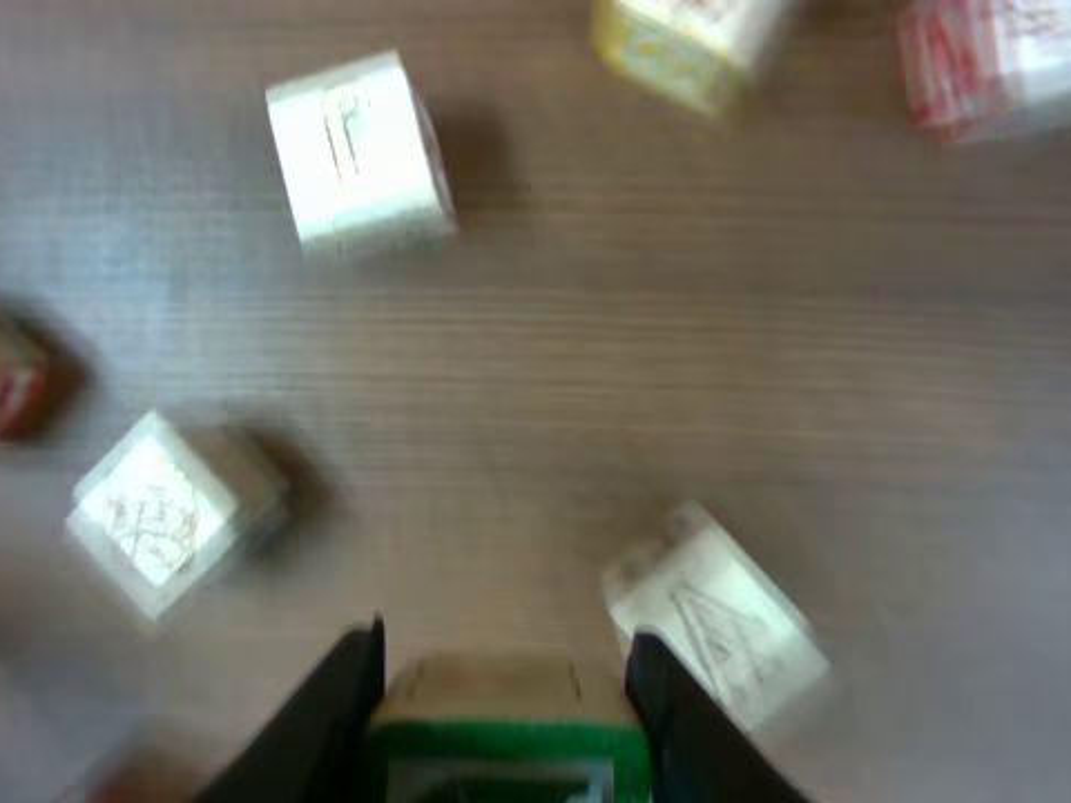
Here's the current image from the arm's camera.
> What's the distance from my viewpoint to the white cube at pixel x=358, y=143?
That's 15.2cm.
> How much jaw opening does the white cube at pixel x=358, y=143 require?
About 3.3cm.
